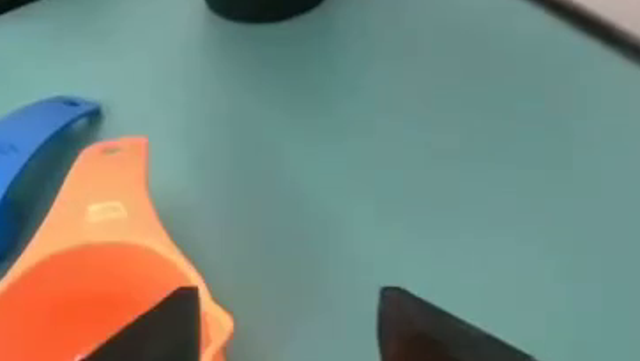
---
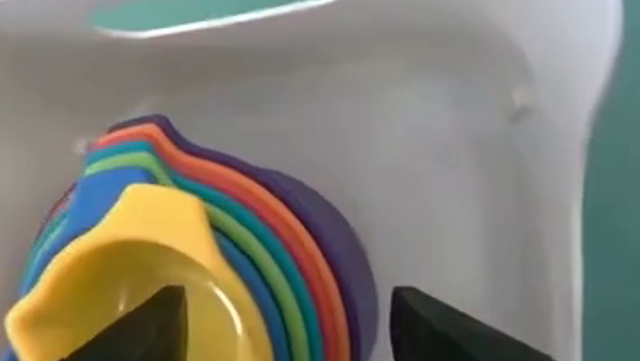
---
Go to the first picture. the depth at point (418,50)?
12.4 inches

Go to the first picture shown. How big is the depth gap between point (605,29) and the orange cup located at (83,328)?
4.9 inches

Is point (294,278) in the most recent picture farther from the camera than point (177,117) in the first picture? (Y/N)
N

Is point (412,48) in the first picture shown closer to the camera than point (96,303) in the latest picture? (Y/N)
N

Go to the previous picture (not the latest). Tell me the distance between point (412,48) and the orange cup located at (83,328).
8.6 inches

